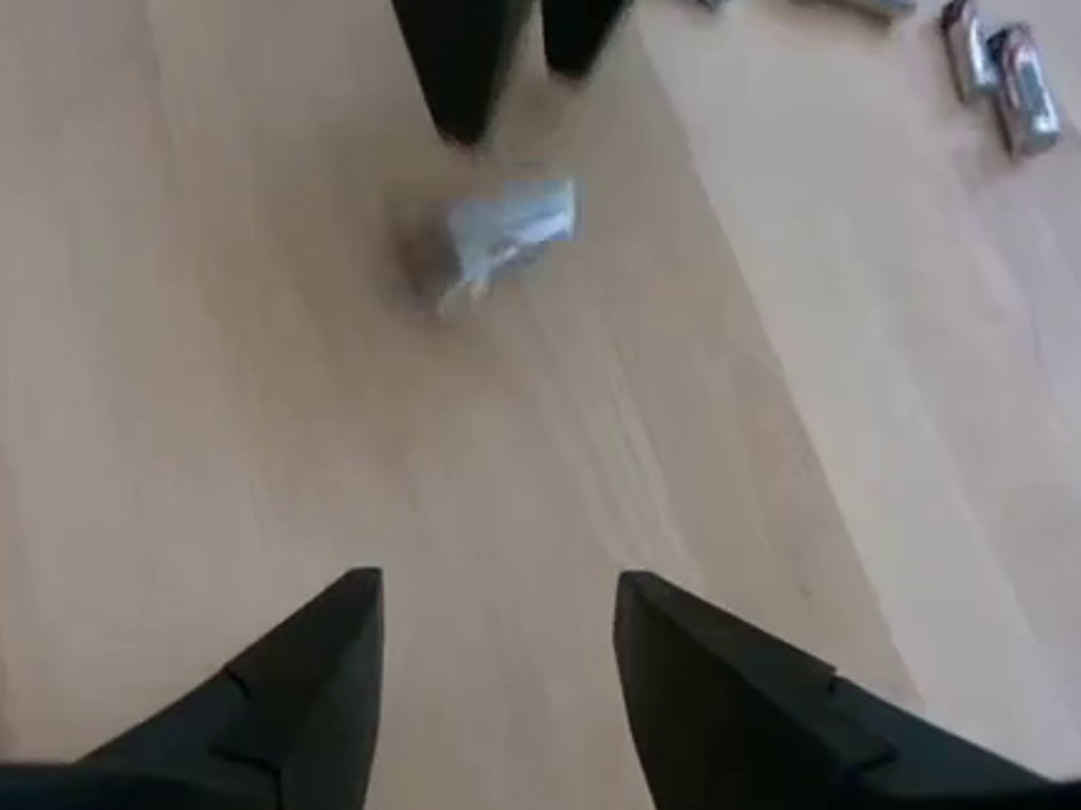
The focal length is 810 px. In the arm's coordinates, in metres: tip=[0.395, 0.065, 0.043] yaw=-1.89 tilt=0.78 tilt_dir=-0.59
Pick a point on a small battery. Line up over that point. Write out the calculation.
Small battery: at (1029, 111)
Where the gripper would land: (420, 647)
Offset right in the image ≈ 0.220 m
Offset up in the image ≈ 0.196 m
Image right, in the arm's axes = (cos(yaw), sin(yaw)) = (cos(-1.89), sin(-1.89)) = (-0.314, -0.949)
Image up, in the arm's axes = (-sin(yaw), cos(yaw)) = (0.949, -0.314)
Move = offset right * image right + offset up * image up = 0.220 * (-0.314, -0.949) + 0.196 * (0.949, -0.314) = (0.117, -0.270) m
New position = tip + move = (0.395, 0.065) + (0.117, -0.270) = (0.512, -0.205) m
Length of the move = sqrt(0.117^2 + (-0.270)^2) = 0.294 m
Already lined up (within 0.02 m)? 0.294 >= 0.02, so no
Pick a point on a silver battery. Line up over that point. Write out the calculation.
Silver battery: at (477, 239)
Where the gripper would land: (420, 647)
Offset right in the image ≈ 0.013 m
Offset up in the image ≈ 0.093 m
Image right, in the arm's axes = (cos(yaw), sin(yaw)) = (cos(-1.89), sin(-1.89)) = (-0.314, -0.949)
Image up, in the arm's axes = (-sin(yaw), cos(yaw)) = (0.949, -0.314)
Move = offset right * image right + offset up * image up = 0.013 * (-0.314, -0.949) + 0.093 * (0.949, -0.314) = (0.084, -0.042) m
New position = tip + move = (0.395, 0.065) + (0.084, -0.042) = (0.479, 0.023) m
Length of the move = sqrt(0.084^2 + (-0.042)^2) = 0.094 m
Already lined up (within 0.02 m)? 0.094 >= 0.02, so no
